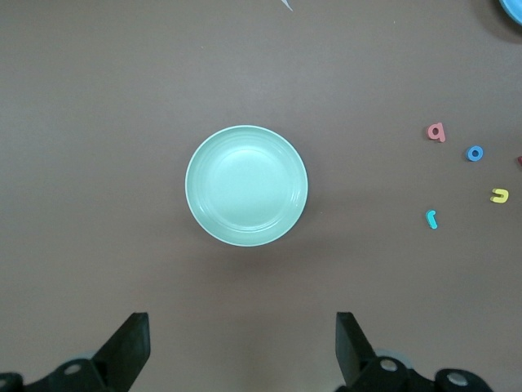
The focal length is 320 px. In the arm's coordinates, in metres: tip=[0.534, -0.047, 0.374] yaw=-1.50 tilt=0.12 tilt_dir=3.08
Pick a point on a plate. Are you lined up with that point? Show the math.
Plate: pixel (245, 180)
Where the gripper would land: (260, 189)
Error right in the image ≈ -0.024 m
Error up in the image ≈ 0.017 m
Image right, in the arm's axes = (cos(yaw), sin(yaw)) = (cos(-1.50), sin(-1.50)) = (0.071, -0.997)
Image up, in the arm's axes = (-sin(yaw), cos(yaw)) = (0.997, 0.071)
Move = error right × image right + error up × image up = -0.024 × (0.071, -0.997) + 0.017 × (0.997, 0.071) = (0.015, 0.025) m
Goal = tip + move = (0.534, -0.047) + (0.015, 0.025) = (0.549, -0.022) m
Length of the move = √(0.015² + 0.025²) = 0.029 m
Lined up (within 0.02 m)? 0.029 ≥ 0.02, so no
